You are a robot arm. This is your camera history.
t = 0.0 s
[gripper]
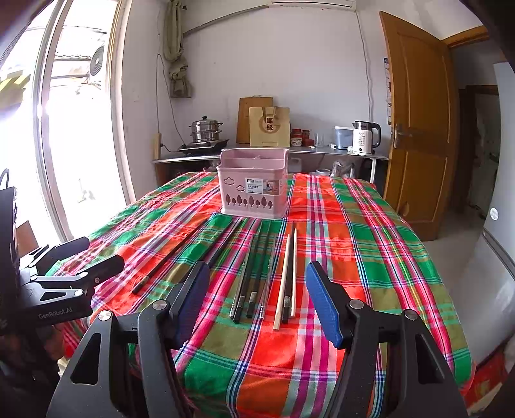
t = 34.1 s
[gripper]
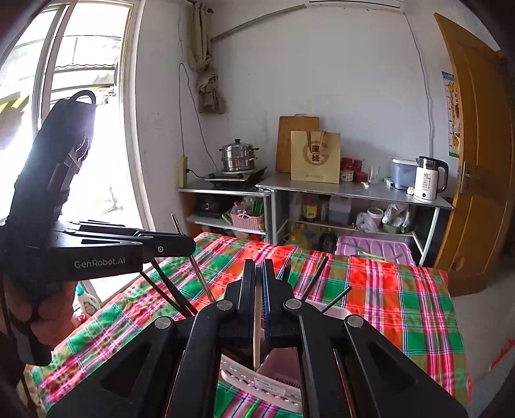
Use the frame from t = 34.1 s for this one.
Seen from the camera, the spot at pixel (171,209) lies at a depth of 141.2 centimetres.
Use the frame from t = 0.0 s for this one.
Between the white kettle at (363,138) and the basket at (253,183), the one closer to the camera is the basket.
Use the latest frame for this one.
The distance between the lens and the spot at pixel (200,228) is 166.4 centimetres.
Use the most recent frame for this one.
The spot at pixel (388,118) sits 105.2 centimetres from the camera.
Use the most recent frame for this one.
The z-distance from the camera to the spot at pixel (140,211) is 125.3 centimetres.
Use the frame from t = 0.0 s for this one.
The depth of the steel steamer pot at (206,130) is 149.0 centimetres.
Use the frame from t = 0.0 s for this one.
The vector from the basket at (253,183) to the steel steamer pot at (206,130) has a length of 131.5 centimetres.
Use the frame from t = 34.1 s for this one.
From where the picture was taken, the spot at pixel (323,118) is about 127.2 centimetres away.
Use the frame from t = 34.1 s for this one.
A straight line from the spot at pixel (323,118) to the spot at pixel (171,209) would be 132.7 centimetres long.
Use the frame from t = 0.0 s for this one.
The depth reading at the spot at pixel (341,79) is 132.4 centimetres.
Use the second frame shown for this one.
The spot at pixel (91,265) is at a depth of 7.1 centimetres.
